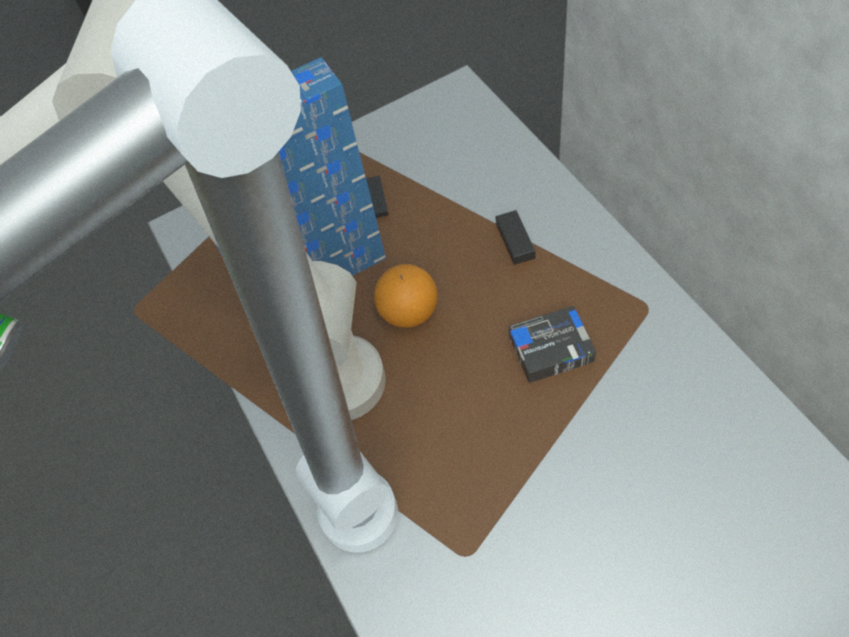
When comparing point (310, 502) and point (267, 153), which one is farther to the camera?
point (310, 502)

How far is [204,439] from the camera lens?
2004mm

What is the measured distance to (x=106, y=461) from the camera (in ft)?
6.57

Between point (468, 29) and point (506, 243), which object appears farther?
point (468, 29)

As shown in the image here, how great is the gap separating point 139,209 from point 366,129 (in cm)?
140.6

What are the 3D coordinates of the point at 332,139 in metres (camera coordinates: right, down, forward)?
(-0.104, -0.204, 0.909)

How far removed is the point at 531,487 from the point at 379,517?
18.1 cm

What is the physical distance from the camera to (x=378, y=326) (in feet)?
3.51

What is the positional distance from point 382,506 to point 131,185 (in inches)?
22.90

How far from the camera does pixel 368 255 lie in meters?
1.10

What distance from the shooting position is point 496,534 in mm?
908

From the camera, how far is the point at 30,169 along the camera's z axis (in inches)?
15.19

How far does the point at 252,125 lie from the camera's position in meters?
0.40

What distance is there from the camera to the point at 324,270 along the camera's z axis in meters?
0.87

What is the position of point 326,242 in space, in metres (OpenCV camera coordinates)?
(-0.127, -0.098, 1.036)

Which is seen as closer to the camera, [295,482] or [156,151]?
[156,151]

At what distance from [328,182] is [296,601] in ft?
3.75
